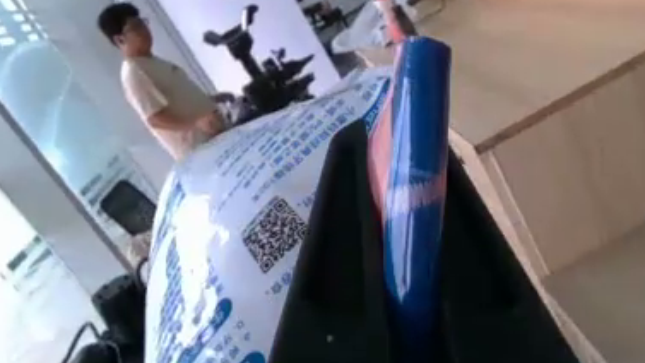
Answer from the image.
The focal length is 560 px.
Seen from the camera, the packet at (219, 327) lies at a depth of 11 cm.
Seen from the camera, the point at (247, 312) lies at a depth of 11 cm.
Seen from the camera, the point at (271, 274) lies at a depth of 11 cm.
